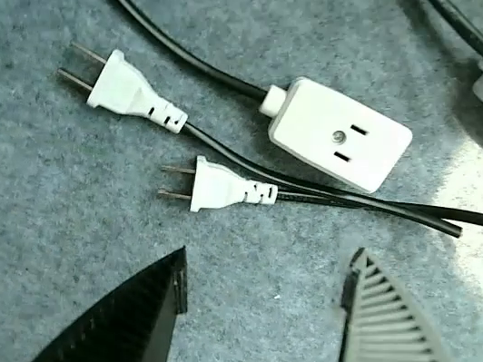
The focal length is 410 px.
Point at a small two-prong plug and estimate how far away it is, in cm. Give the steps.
Location: (218, 189)
Edge pixels: (208, 208), (225, 167)
Size in the image = sqrt((225 - 208)^2 + (208 - 167)^2) = 44 px
True size ≈ 2.0 cm
Depth = focal length * true size / size in the image = 410 * 2.0 / 44 = 18.6 cm
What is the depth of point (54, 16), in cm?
16.5
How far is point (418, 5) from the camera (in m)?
0.160
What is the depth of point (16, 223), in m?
0.202
